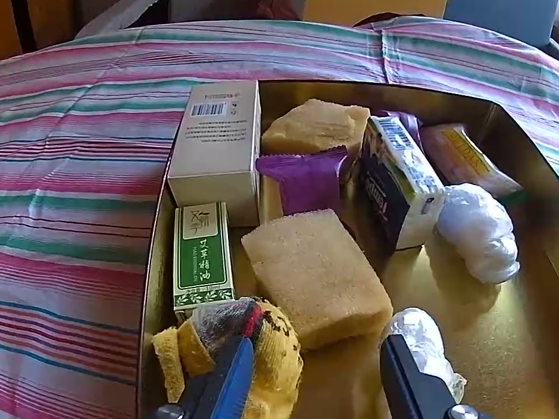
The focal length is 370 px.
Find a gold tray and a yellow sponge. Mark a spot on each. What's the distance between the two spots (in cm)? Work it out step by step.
Gold tray: pixel (550, 347), depth ≈ 20.7 cm
Yellow sponge: pixel (305, 258), depth ≈ 18.7 cm
Offset across the image ≈ 17.8 cm
Depth offset = 20.7 - 18.7 = 2.0 cm
Total distance = sqrt(offset across the image^2 + depth offset^2) = sqrt(17.8^2 + 2.0^2) = 17.9 cm
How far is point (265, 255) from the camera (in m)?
0.186
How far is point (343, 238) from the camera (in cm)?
19.8
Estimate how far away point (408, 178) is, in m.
0.198
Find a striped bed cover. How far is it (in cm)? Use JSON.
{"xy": [1, 215], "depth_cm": 22.9}
